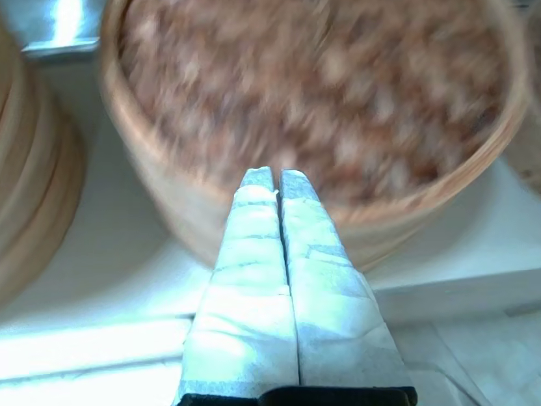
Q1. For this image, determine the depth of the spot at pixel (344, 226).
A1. ~228mm

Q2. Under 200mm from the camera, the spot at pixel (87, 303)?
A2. no

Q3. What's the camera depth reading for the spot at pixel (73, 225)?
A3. ~386mm

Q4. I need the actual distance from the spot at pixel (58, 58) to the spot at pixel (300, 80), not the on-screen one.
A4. ~333mm

